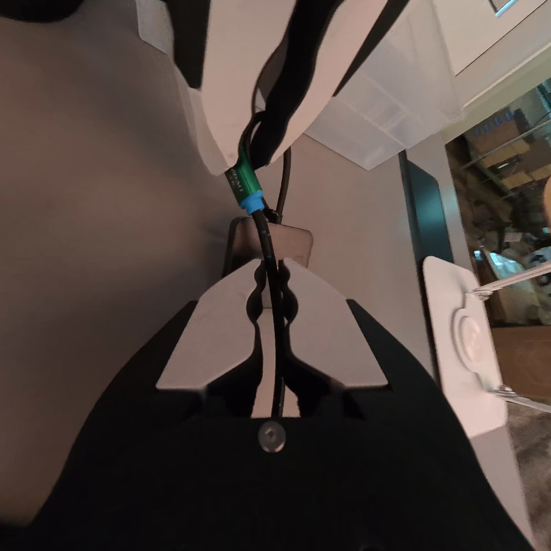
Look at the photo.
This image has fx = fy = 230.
Q: The surface at (x=500, y=94) — depth? Roughly is fine. Don't use digits.
A: Two thousand three hundred fifty-one millimetres
Q: Could you estimate how far the switch at pixel (x=293, y=243) is from the camera? Roughly is fine. Don't use digits.
A: One hundred sixty-one millimetres
Q: distance from camera to the surface at (x=524, y=133)? Roughly is fine. Don't use digits.
A: Two thousand two hundred eighty-two millimetres
Q: How much distance lies between the switch at pixel (x=293, y=243) and the surface at (x=488, y=263), point to point? Roughly is fine. Don't use digits.
A: Two thousand nine hundred forty-six millimetres
Q: Tell me the distance from the viewpoint to the surface at (x=488, y=263). Roughly is fine. Don't use digits.
A: Two thousand two hundred fifty-seven millimetres
